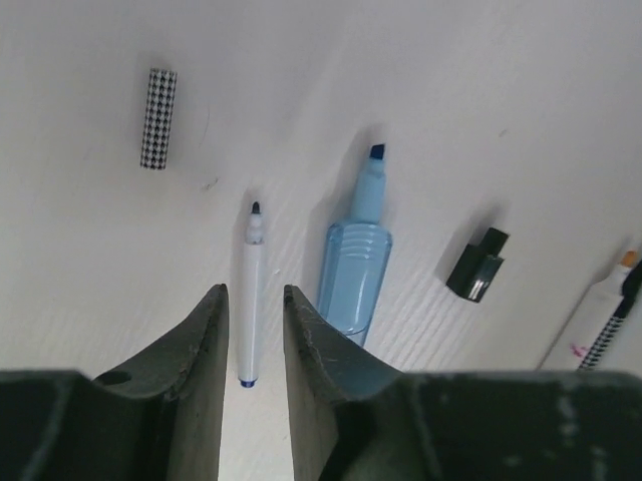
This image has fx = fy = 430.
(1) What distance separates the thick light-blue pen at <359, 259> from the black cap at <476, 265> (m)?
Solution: 0.055 m.
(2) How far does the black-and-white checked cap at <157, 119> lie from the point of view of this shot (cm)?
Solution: 15.5 cm.
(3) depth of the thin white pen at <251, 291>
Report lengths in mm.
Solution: 188 mm.
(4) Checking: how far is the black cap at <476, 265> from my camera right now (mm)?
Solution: 188 mm.
